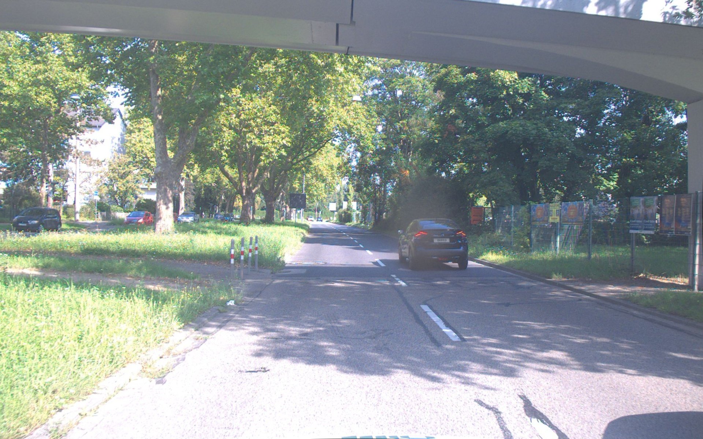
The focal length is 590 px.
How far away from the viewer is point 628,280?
13787 millimetres

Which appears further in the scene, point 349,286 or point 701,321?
point 349,286

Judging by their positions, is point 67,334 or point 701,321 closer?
point 67,334

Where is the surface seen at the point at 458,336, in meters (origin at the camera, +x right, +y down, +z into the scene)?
(1.32, 1.50, 7.68)

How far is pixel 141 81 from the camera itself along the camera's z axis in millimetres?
26528

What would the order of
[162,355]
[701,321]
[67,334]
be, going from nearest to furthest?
1. [67,334]
2. [162,355]
3. [701,321]

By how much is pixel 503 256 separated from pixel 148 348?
14.6 meters

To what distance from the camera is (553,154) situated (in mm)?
25808

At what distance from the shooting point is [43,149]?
48.9 metres

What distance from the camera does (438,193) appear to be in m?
33.4

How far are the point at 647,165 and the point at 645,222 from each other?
1511 centimetres

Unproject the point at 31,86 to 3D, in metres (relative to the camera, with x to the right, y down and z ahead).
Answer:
(-21.13, -8.03, 38.31)

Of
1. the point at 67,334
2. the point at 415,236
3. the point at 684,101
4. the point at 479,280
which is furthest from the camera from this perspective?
the point at 415,236

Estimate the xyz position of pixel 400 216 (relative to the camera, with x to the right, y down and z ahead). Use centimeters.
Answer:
(379, 8, 5242)

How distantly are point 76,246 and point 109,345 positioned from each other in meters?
14.9

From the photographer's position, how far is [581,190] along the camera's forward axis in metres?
26.6

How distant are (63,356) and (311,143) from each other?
50.6 metres

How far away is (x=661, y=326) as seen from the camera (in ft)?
27.8

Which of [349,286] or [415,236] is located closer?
[349,286]

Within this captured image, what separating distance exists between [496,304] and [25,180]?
62.6m

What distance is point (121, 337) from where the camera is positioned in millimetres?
6153

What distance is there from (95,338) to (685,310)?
27.0 ft

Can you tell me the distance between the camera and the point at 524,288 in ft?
42.4
